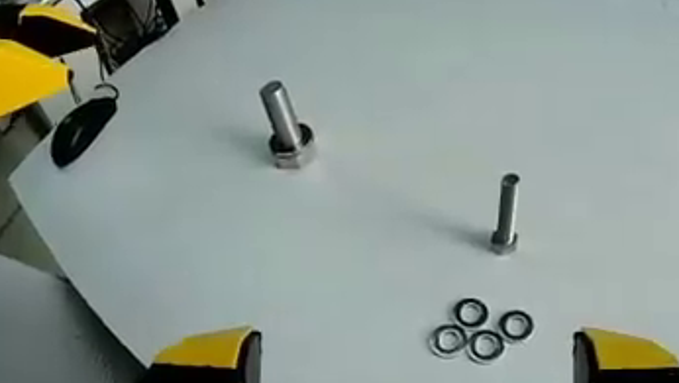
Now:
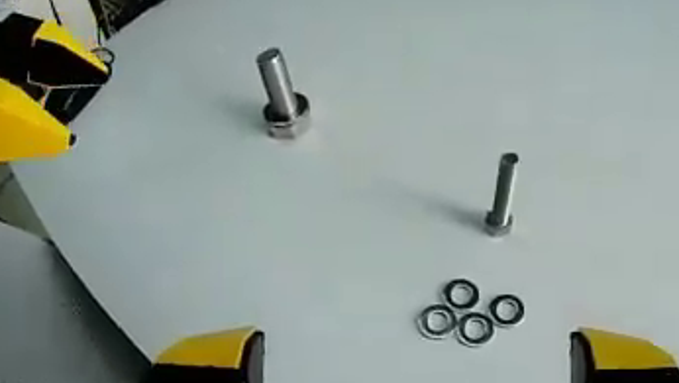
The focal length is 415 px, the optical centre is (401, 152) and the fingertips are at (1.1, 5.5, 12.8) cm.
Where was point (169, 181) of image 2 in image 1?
[178, 213]
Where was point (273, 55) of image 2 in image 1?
[276, 88]
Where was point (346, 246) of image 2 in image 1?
[354, 271]
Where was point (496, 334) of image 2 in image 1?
[506, 350]
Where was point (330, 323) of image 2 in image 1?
[341, 346]
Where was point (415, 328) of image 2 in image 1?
[426, 348]
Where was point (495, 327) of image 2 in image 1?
[505, 343]
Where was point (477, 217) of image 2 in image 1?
[483, 236]
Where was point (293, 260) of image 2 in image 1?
[302, 286]
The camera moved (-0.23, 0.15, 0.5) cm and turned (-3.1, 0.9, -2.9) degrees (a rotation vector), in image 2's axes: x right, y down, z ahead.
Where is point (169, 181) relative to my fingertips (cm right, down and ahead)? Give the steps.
Same point in image 1: (178, 213)
Lens distortion: too large to triangulate
Estimated depth ~ 28.6 cm
Right of the camera ~ -18.0 cm
Down from the camera ~ 2.2 cm
Offset = (right, down, depth) - fingertips = (-18.0, 2.2, 28.6) - (1.1, 5.5, 12.8) = (-19.1, -3.3, 15.8) cm
Would the fingertips close on that exact spot? no
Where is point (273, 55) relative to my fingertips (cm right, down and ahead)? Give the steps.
Same point in image 1: (276, 88)
Lens distortion: small
With the camera's turn undone = (276, 88) rotated by (3.1, -0.9, 2.9) degrees = (272, 58)
Disparity in y = 58 - 55 = 3 px, too small to triangulate
Estimated depth ~ 26.5 cm
Right of the camera ~ -8.6 cm
Down from the camera ~ -6.5 cm
Offset = (right, down, depth) - fingertips = (-8.6, -6.5, 26.5) - (1.1, 5.5, 12.8) = (-9.7, -12.0, 13.7) cm
Would the fingertips close on that exact spot? no
